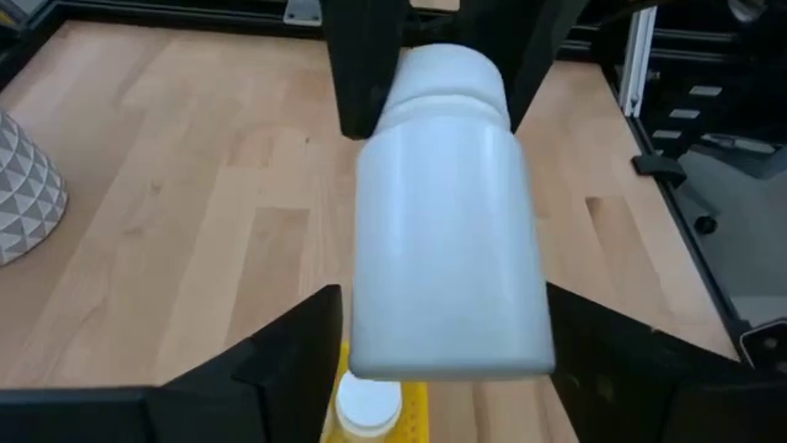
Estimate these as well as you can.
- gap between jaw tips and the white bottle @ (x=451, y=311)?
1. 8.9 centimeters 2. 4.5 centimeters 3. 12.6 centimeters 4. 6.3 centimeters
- 2
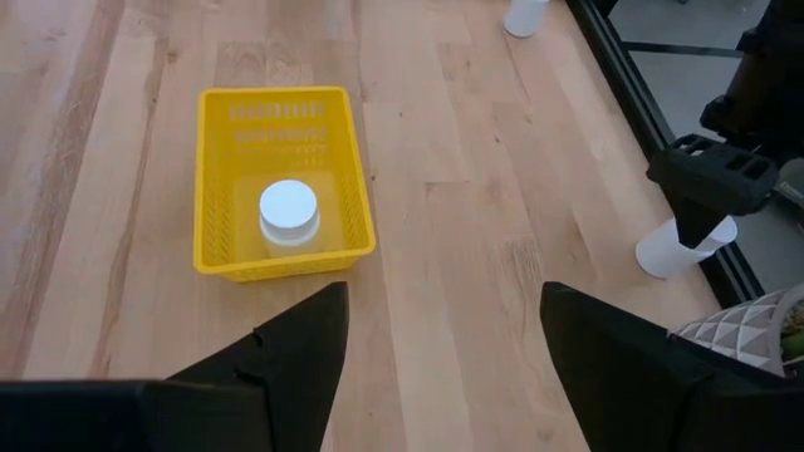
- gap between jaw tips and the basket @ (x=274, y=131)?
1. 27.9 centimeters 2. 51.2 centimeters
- 1
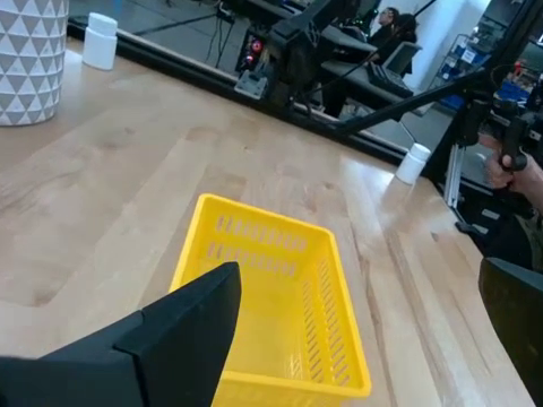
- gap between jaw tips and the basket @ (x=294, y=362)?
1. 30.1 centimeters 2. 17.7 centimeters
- 2
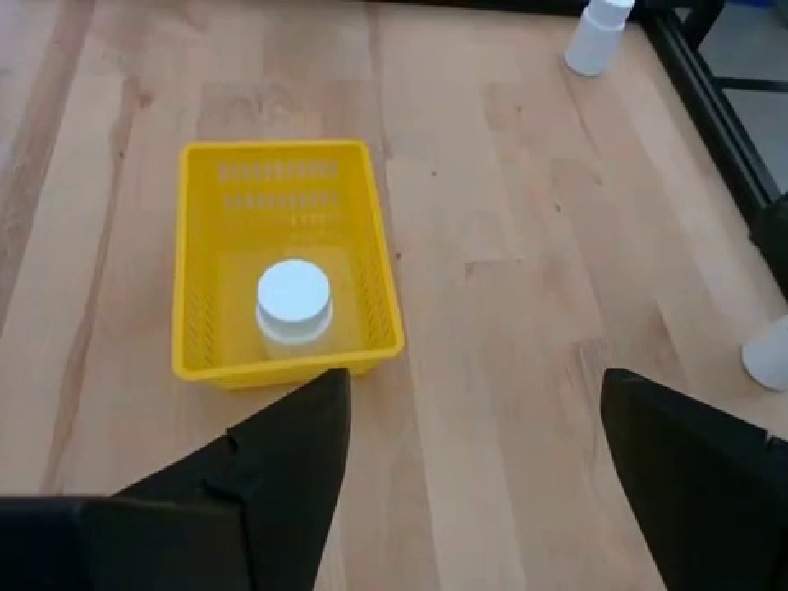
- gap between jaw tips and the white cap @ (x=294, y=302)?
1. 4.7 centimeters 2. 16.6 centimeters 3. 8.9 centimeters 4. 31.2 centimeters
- 2
